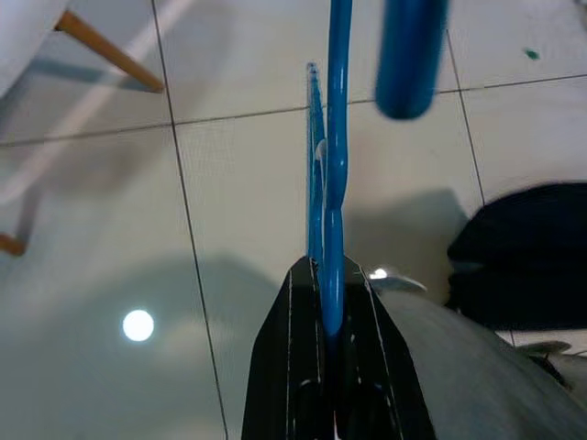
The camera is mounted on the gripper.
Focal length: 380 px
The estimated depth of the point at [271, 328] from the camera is 74 mm.
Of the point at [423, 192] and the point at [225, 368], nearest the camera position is the point at [225, 368].
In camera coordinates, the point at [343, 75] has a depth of 77 mm.
